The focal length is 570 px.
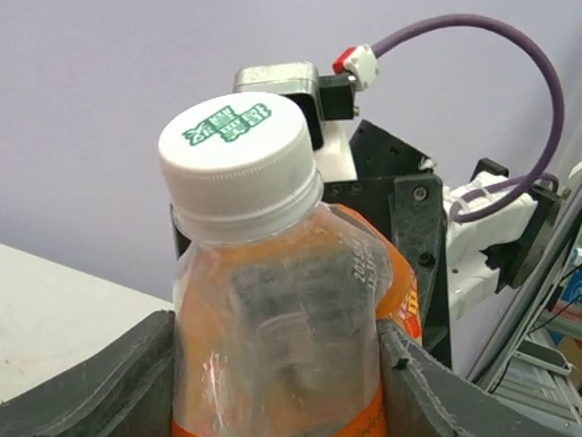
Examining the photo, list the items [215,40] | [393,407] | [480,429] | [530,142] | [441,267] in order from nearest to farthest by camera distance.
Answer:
1. [480,429]
2. [393,407]
3. [441,267]
4. [215,40]
5. [530,142]

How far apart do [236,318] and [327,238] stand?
0.085ft

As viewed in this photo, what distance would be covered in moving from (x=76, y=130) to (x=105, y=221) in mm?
135

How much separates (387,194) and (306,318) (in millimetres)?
161

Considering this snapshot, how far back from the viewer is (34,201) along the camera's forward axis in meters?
0.84

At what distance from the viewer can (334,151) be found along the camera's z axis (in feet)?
0.96

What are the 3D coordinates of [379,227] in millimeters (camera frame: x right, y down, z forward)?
(42, 5, 271)

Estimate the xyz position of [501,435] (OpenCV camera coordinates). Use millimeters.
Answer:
(27, 28, 70)

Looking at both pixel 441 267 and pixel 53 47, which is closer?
pixel 441 267

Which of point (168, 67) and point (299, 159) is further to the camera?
point (168, 67)

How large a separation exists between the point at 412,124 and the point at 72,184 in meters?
0.50

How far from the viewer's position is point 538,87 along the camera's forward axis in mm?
788

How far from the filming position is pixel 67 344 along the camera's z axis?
2.201ft

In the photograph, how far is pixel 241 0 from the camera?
0.73 meters

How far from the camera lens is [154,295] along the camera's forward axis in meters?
0.88

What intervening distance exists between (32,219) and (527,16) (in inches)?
29.50

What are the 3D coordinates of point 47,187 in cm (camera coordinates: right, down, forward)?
(-35.6, -4.5, 83.6)

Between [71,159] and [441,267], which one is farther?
[71,159]

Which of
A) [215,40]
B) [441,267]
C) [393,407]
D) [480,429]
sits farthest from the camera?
[215,40]

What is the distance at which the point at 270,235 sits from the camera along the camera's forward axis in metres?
0.12

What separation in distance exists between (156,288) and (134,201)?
0.461 ft

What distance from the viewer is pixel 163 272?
86.8 cm

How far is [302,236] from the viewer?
0.392 feet
